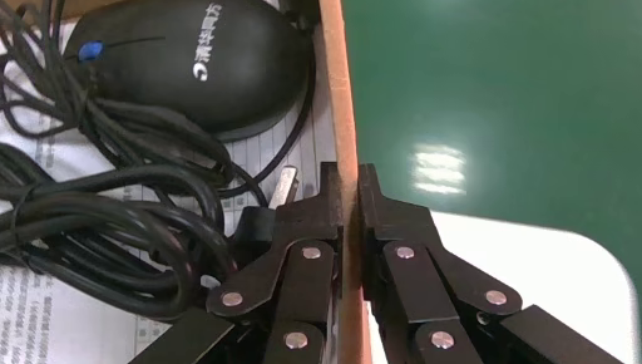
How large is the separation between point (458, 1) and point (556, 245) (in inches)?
32.03

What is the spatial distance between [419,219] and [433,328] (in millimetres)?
41

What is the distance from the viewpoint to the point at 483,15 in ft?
3.670

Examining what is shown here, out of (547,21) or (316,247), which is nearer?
(316,247)

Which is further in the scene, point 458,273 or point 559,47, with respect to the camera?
point 559,47

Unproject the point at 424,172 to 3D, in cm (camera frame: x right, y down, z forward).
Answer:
(19.2, -1.8, 101.8)

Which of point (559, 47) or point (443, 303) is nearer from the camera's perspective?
point (443, 303)

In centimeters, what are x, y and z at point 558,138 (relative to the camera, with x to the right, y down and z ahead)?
(46.1, -8.4, 105.9)

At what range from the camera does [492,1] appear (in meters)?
1.129

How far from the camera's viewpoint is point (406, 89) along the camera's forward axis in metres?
1.064

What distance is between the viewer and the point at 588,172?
1.053 metres

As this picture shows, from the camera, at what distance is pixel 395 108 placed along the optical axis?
1051 millimetres

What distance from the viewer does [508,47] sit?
3.625 ft

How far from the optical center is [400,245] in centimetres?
11.8

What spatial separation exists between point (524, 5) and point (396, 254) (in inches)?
45.68

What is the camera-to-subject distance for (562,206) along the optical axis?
1032 millimetres

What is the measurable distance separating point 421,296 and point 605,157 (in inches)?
43.47
